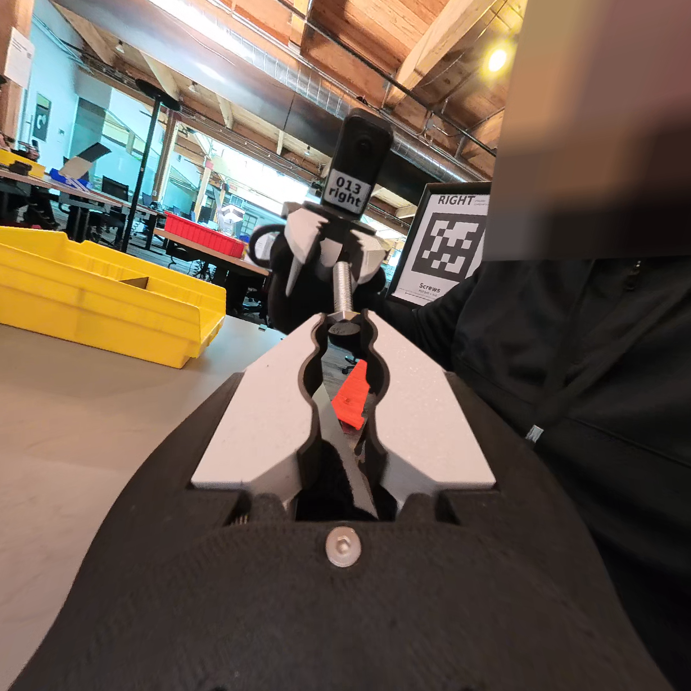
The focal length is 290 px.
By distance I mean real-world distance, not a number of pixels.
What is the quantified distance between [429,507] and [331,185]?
28.9cm

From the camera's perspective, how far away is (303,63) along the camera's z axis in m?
3.198

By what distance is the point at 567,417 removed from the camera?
0.834 feet

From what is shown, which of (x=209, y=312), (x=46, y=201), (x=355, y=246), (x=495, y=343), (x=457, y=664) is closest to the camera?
(x=457, y=664)

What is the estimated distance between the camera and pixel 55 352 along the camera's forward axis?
35.7cm

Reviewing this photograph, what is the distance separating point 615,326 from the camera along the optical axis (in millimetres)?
244

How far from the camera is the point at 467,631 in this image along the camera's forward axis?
0.133 ft

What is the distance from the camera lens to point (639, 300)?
0.238 metres

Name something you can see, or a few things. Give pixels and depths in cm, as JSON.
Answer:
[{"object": "yellow bin", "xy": [112, 310], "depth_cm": 38.1}, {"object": "silver bolt", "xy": [342, 286], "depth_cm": 14.8}]

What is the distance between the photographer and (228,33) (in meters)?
2.913

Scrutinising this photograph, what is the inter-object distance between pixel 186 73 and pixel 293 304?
16.124 feet

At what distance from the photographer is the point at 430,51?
2.735m

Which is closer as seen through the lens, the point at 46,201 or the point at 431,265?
the point at 431,265

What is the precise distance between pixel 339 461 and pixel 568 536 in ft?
1.075

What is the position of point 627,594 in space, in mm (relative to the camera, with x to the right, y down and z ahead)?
(195, 172, 200)

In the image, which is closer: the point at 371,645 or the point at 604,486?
the point at 371,645

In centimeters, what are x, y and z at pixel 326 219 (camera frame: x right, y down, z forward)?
(-1.5, -10.1, 23.2)

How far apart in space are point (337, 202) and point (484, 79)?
4235 mm
